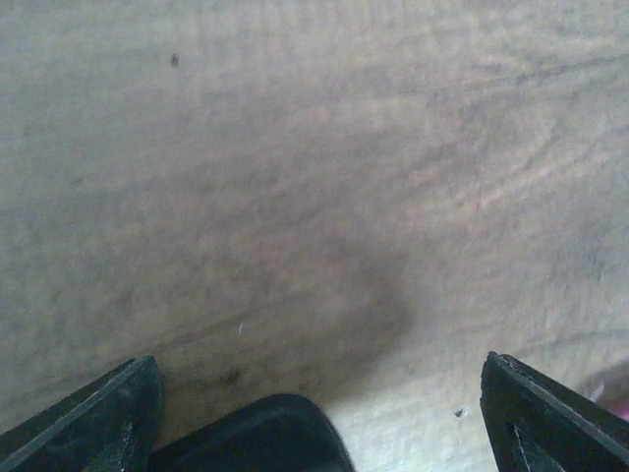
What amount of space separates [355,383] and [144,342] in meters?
0.058

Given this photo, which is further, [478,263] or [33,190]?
[478,263]

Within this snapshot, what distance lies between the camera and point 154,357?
0.318ft

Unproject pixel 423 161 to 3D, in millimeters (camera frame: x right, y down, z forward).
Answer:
(32, -24, 119)

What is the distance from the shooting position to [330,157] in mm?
113

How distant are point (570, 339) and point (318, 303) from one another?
86mm

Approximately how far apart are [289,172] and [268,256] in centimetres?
2.4

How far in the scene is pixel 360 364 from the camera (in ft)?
0.359

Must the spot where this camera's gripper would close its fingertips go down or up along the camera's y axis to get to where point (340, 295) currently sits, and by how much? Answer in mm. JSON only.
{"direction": "up", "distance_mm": 19}

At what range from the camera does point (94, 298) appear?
0.315 feet

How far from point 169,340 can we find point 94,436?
0.097 ft

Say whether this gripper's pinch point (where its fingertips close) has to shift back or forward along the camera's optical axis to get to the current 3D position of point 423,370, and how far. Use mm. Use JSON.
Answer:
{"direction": "forward", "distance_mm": 18}

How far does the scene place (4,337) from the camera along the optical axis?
9.1 cm

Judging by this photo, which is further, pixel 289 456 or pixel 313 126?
pixel 313 126

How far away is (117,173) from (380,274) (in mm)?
77

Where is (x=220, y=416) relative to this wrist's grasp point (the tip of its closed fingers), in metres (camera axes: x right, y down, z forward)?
(-0.026, 0.011, 0.005)

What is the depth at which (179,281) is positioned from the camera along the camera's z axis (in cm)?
10.1

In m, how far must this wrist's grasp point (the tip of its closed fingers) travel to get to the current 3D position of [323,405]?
0.016

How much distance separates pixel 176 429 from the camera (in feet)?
0.320

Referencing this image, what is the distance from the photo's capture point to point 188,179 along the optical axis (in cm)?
10.3

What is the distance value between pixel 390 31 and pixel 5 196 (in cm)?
11.7

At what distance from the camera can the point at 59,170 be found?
97 mm

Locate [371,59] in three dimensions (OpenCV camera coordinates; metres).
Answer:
(0.016, -0.055, 0.118)

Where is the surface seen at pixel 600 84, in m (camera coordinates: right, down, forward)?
(0.102, -0.056, 0.137)
